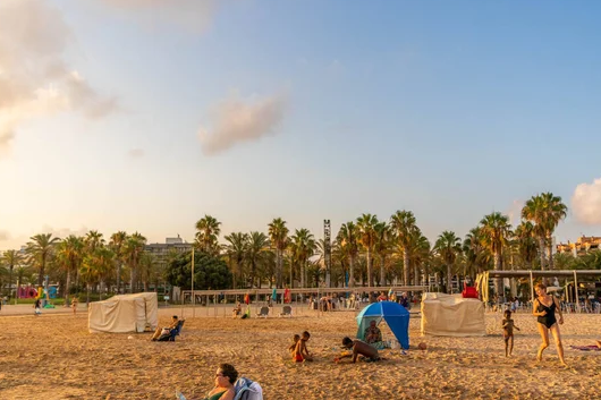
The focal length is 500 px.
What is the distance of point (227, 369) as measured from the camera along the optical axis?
5.84 metres

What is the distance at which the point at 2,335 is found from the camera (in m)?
20.6

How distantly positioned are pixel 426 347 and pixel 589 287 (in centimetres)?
5749

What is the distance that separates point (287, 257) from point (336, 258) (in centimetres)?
881

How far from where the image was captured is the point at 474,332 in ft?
61.3

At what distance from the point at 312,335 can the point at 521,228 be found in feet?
134

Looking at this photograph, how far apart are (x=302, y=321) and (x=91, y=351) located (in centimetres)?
1518

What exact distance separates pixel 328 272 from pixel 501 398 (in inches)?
2142

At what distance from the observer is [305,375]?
11.1 metres

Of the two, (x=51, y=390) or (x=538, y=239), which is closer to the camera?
(x=51, y=390)

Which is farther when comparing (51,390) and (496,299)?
(496,299)

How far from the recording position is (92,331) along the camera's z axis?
72.4 ft

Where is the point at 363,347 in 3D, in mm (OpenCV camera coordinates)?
(1589, 3732, 12682)

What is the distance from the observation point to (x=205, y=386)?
9.84m

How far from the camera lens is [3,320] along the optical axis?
32534mm

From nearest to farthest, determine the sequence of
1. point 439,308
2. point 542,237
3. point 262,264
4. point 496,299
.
point 439,308 < point 496,299 < point 542,237 < point 262,264

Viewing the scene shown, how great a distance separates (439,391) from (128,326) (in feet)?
54.5

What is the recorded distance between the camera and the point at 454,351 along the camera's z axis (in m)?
14.6

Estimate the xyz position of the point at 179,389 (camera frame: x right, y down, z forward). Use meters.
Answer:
(-2.32, 3.64, 9.58)

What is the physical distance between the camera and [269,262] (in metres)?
70.7

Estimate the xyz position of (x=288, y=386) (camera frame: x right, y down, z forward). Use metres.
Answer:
(-0.24, 3.68, 9.83)

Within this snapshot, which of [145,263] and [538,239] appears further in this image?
[145,263]

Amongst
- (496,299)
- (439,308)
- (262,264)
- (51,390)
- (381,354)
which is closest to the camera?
(51,390)
